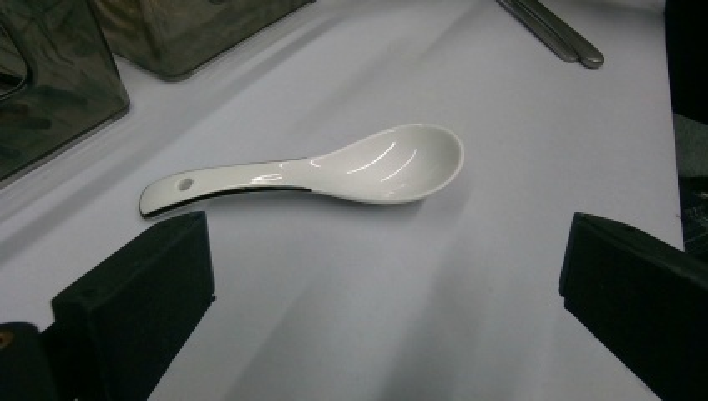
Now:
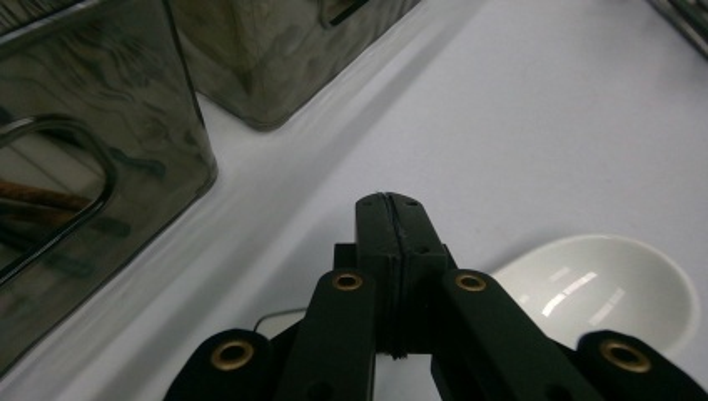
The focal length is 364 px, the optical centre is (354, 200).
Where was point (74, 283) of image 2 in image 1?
[1, 159]
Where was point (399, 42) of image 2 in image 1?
[291, 27]
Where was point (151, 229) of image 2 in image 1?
[69, 134]
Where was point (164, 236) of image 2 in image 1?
[82, 143]
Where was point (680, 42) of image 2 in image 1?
[519, 26]
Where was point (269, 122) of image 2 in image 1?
[175, 74]
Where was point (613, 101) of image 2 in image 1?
[459, 61]
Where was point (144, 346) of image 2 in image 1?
[56, 207]
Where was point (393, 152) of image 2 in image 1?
[273, 93]
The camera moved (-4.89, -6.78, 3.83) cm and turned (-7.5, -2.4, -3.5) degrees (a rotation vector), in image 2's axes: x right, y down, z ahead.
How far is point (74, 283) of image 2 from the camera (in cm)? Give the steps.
In image 1: (1, 159)
Lens distortion: small
Corrected for the turn = (1, 159) rotated by (7.5, 2.4, 3.5) degrees = (25, 91)
Disparity in y = 91 - 283 = -192 px
Pixels from centre = 91 - 200 = -109 px
Depth = (focal length * move down - pixels from centre * move ahead) / disparity = (364 * (-6.78) - (-109) * 3.83) / (-192) = (-2467.92 - (-417.47)) / (-192) = -2050.45 / (-192) = 10.7 cm
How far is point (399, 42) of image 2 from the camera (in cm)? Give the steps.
In image 1: (291, 27)
Lens distortion: small
Corrected for the turn = (291, 27) rotated by (7.5, 2.4, 3.5) degrees = (315, -38)
Disparity in x = 315 - 399 = -84 px
Pixels from centre = 315 - 354 = -39 px
Depth = (focal length * move right - pixels from centre * move ahead) / disparity = (364 * (-4.89) - (-39) * 3.83) / (-84) = (-1779.96 - (-149.37)) / (-84) = -1630.59 / (-84) = 19.4 cm
